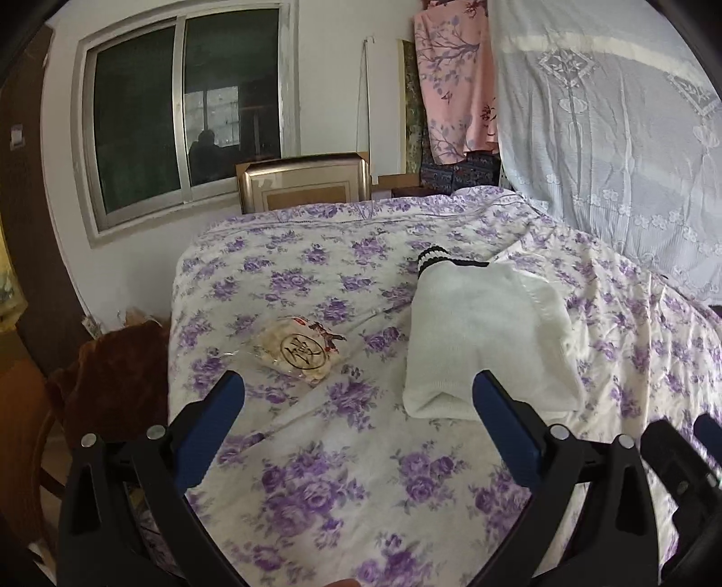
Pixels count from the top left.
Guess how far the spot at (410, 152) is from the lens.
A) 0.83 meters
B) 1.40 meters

B) 1.40 meters

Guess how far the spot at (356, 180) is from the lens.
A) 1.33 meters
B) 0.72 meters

A) 1.33 meters

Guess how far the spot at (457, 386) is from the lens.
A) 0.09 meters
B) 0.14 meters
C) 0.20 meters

C) 0.20 meters

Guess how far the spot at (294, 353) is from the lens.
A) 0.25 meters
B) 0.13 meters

A) 0.25 meters

